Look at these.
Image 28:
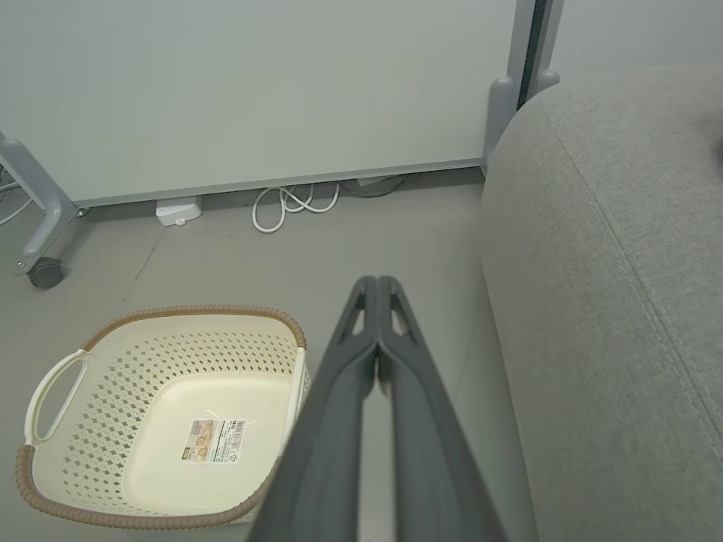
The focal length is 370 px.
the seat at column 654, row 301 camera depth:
7.7 inches.
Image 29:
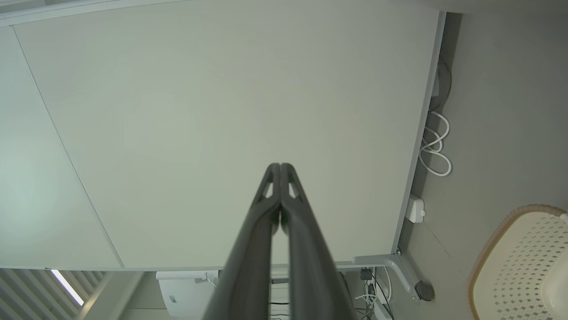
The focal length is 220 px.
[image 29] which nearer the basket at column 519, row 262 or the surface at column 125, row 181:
The basket at column 519, row 262.
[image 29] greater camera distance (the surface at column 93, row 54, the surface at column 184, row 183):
The surface at column 184, row 183.
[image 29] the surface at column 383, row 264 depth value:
35.5 inches.
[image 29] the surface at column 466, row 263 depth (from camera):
23.5 inches.
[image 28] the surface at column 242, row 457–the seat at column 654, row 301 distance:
19.3 inches.
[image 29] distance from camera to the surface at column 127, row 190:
29.5 inches.
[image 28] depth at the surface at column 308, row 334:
24.1 inches.
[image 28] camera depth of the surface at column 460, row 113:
26.3 inches.
